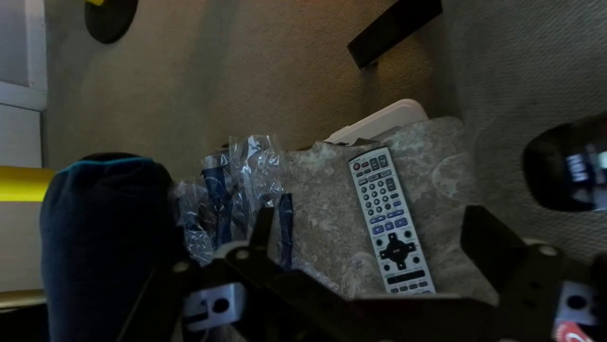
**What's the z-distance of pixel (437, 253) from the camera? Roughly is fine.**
37cm

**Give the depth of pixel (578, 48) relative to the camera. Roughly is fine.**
21cm

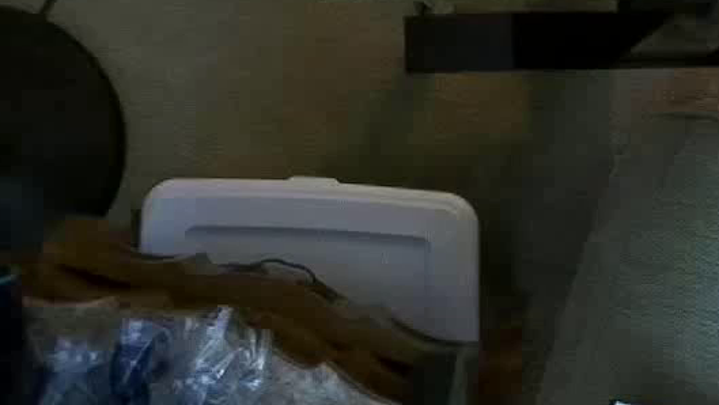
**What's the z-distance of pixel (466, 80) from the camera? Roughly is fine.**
142cm

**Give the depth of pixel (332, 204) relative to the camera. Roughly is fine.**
131cm

